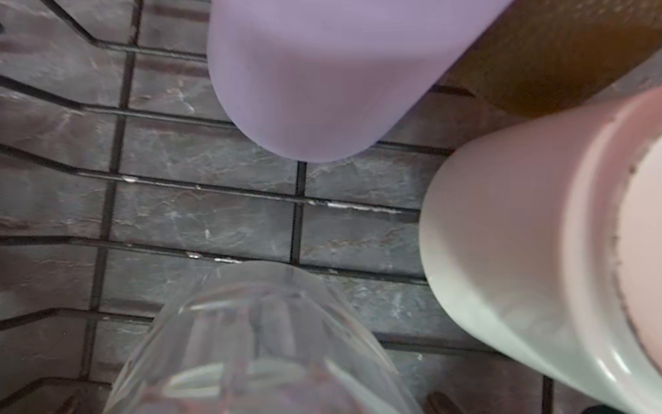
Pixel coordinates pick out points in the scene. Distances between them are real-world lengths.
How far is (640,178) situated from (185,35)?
0.170 metres

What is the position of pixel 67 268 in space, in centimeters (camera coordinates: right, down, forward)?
(-11.6, 2.6, 17.9)

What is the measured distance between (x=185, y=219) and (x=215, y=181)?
2.1 centimetres

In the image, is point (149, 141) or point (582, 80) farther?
point (149, 141)

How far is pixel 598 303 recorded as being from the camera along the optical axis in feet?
0.372

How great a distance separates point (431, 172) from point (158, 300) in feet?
0.445

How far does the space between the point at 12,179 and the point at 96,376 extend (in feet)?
0.292

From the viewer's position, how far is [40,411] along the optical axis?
174 millimetres

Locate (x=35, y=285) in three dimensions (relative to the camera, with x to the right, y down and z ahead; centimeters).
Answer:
(-13.0, 3.2, 17.6)

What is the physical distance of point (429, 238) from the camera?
0.571 ft

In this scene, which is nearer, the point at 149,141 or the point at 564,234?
the point at 564,234

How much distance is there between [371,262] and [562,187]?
0.107m

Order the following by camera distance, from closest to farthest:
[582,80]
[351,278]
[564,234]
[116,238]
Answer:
[564,234], [582,80], [116,238], [351,278]

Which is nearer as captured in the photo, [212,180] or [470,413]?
[212,180]

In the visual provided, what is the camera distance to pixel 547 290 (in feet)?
0.385

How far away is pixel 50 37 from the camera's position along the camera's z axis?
0.177 meters

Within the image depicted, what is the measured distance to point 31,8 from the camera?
17.5 cm

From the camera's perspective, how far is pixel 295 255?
20.0 centimetres

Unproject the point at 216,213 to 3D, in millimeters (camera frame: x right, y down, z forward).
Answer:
(-53, 2, 195)

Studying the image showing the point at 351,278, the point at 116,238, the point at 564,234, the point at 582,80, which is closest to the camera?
the point at 564,234

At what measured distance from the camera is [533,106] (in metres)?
0.169

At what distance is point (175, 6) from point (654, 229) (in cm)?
18.6

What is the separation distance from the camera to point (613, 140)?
0.380 ft
